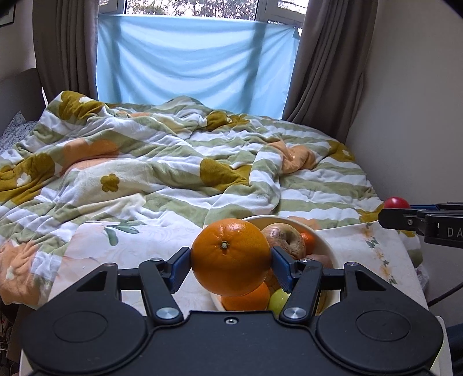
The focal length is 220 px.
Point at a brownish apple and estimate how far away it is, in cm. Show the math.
Position in the image: (285, 240)
Endpoints: (264, 227), (305, 248)
Size in the image = sqrt((305 - 264)^2 + (248 - 227)^2) = 46 px
Physical size ≈ 6.0 cm
Depth = focal length * physical size / size in the image = 220 * 6.0 / 46 = 28.7 cm
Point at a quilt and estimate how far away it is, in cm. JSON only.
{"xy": [173, 161], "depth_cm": 68.2}
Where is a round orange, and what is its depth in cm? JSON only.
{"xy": [230, 257], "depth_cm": 11.8}
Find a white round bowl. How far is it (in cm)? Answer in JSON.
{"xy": [326, 247], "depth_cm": 29.8}
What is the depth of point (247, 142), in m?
0.898
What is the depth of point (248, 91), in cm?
127.1
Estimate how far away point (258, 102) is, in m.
1.326
